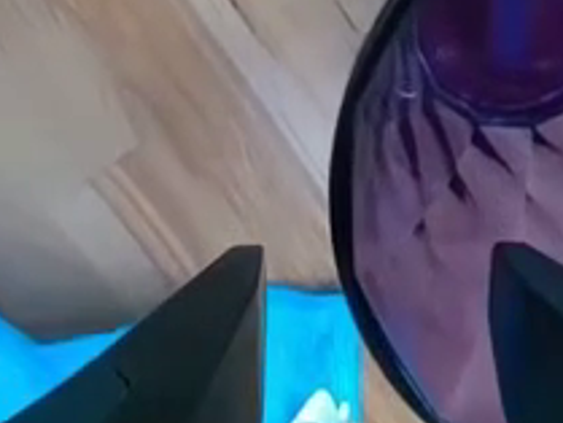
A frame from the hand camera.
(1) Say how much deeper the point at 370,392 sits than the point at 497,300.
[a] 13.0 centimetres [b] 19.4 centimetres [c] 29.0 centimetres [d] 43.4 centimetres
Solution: [b]
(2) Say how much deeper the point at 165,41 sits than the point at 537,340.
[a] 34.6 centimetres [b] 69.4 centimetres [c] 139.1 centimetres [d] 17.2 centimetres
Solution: [d]
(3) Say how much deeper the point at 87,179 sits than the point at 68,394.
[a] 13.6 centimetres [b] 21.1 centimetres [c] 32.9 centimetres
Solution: [b]
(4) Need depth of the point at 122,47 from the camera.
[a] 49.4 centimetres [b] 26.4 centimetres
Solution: [b]
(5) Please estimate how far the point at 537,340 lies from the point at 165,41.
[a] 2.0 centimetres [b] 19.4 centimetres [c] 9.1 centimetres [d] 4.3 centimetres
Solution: [b]
